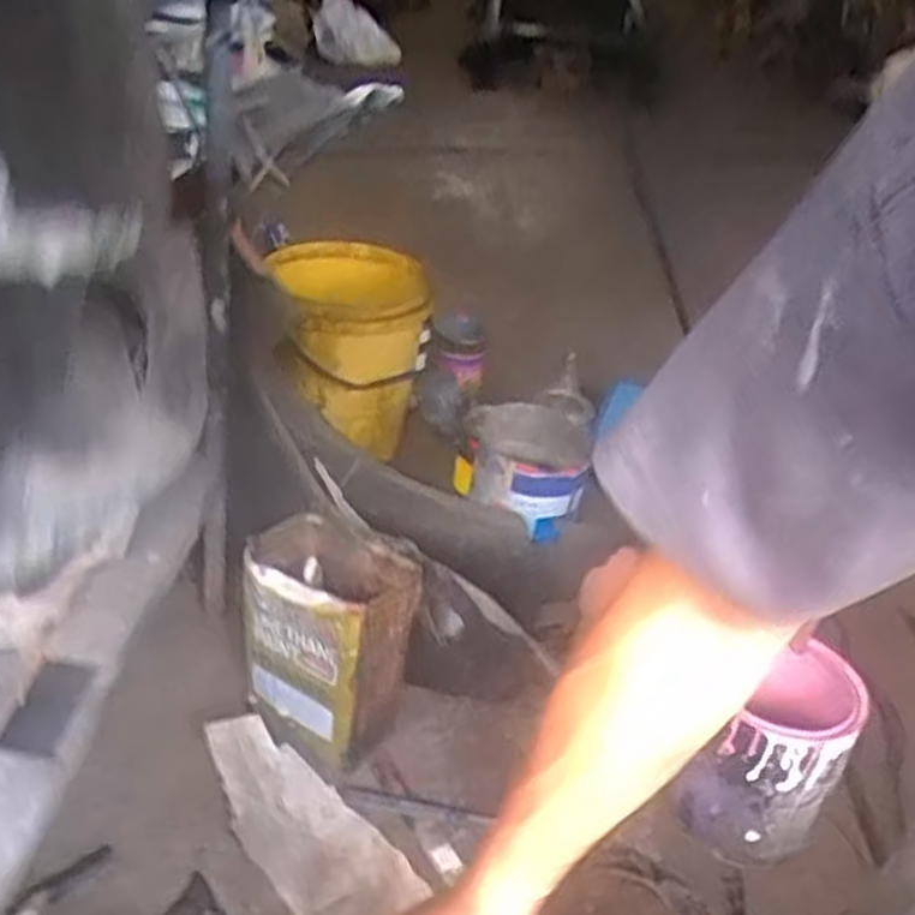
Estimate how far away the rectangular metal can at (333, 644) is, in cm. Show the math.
Edges: (331, 517), (331, 773)
Actual size: about 28.5 cm
Size in the image = 773 - 517 = 256 px
Focal length: about 930 px
Depth = focal length * actual size / size in the image = 930 * 28.5 / 256 = 103.5 cm
